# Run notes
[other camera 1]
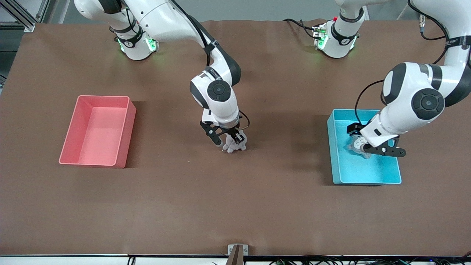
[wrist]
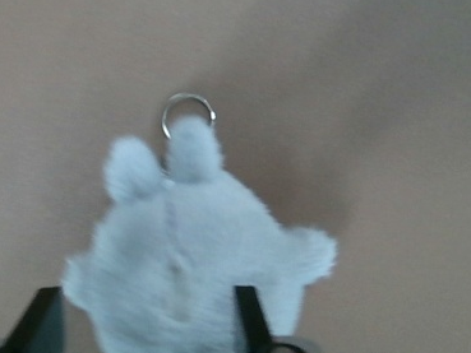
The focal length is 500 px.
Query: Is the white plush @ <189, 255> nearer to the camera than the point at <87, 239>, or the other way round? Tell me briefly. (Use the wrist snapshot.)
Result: The white plush @ <189, 255> is nearer the lens.
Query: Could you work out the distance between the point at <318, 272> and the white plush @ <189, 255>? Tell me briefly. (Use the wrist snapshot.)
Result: Approximately 5.8 centimetres.
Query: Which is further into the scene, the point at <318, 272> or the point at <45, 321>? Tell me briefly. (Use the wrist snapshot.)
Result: The point at <318, 272> is more distant.
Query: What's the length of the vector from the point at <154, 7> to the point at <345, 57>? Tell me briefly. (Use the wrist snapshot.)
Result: Close to 8.9 centimetres.
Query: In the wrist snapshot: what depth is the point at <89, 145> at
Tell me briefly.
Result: Around 22.9 centimetres.
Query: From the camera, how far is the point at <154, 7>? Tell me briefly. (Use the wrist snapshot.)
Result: Approximately 21.6 centimetres.
